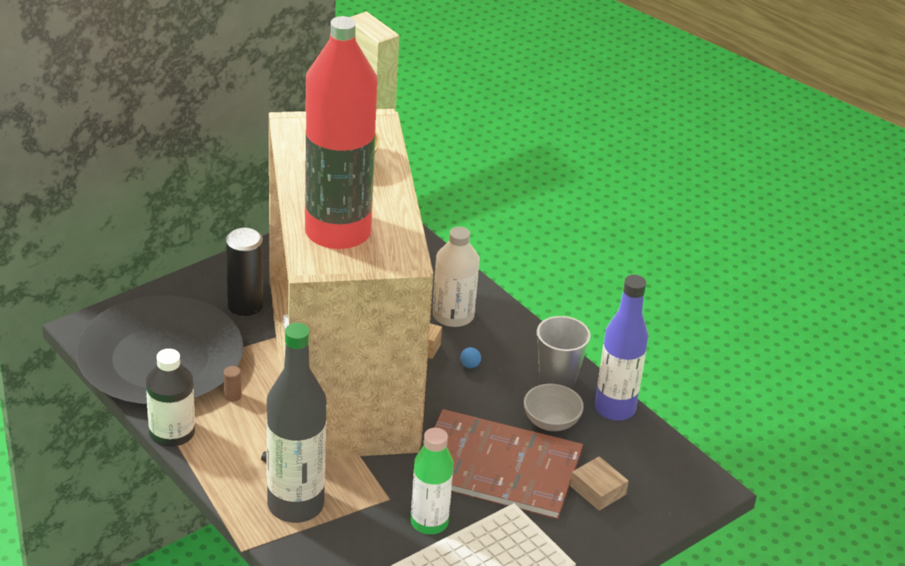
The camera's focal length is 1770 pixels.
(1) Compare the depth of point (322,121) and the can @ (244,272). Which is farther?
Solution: can @ (244,272)
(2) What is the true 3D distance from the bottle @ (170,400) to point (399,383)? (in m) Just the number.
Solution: 0.31
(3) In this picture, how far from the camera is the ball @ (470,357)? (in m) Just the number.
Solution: 2.58
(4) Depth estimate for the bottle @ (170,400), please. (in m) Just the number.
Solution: 2.38
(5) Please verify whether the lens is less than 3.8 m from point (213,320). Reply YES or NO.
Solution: YES
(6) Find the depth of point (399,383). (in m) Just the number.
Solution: 2.36
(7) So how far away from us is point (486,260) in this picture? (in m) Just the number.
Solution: 4.06
